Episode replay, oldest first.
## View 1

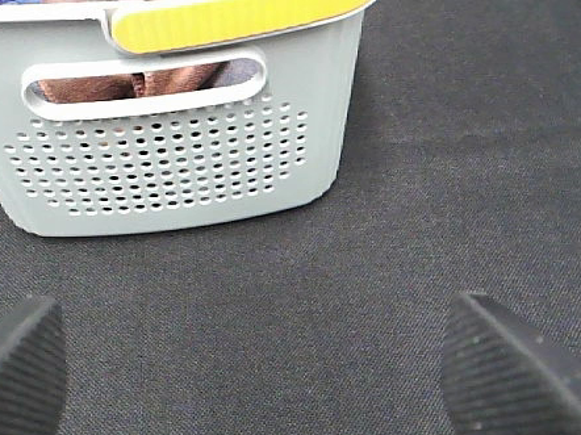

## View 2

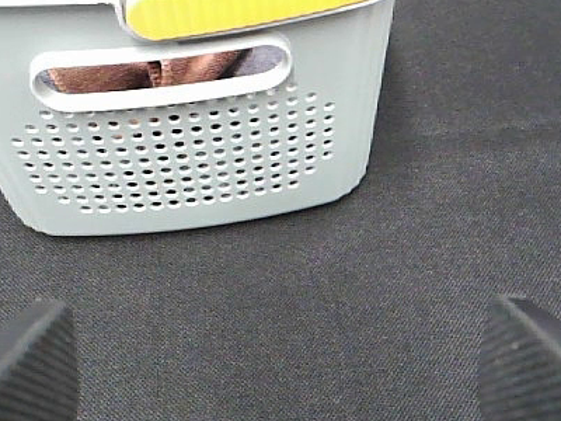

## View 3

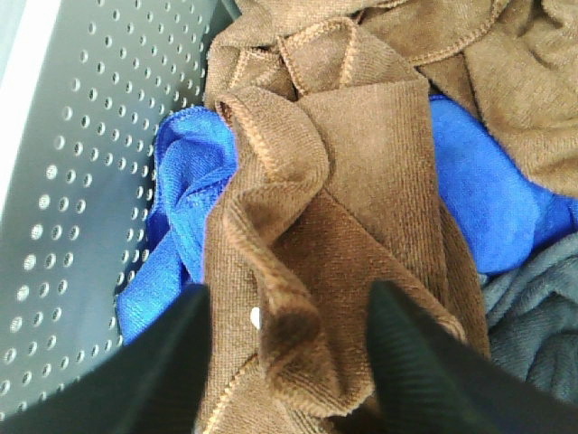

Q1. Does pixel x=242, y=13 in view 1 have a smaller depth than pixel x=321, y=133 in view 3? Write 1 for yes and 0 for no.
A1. 0

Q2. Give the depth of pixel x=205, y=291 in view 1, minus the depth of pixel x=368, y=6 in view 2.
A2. 9.2 cm

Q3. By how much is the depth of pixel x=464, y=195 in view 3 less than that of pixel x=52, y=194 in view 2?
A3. 19.1 cm

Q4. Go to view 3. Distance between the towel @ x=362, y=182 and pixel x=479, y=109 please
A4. 7.9 cm

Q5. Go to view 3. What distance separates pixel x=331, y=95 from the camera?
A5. 19.2 cm

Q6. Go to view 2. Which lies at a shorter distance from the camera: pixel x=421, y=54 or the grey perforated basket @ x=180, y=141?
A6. The grey perforated basket @ x=180, y=141

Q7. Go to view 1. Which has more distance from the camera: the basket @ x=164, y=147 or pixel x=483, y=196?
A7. Pixel x=483, y=196

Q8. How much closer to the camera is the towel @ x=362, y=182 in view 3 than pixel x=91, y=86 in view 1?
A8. 18.5 cm

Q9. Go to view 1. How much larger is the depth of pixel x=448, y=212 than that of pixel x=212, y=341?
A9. 5.9 cm

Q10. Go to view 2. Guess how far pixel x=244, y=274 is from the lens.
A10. 42.2 cm

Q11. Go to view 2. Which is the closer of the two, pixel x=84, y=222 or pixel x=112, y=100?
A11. Pixel x=112, y=100

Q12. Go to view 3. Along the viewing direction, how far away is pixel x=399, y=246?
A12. 16.9 cm

